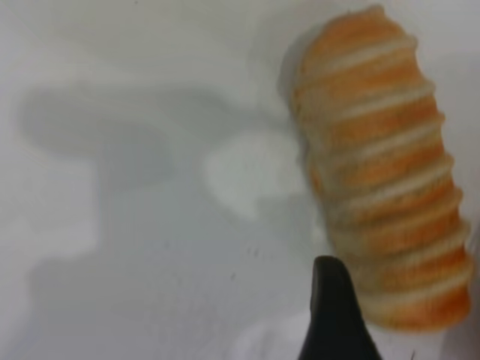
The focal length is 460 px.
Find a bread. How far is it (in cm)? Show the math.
Location: (369, 118)
Edge pixels: (344, 16), (421, 330)
Span in the image = √((421 - 344)² + (330 - 16)²) = 323 px
Actual span ≈ 14.2 cm
Depth = focal length · actual span / span in the image = 460 · 14.2 / 323 = 20.2 cm
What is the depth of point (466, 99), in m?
0.25
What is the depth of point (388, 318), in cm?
20.4
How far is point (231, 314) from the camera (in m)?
0.22
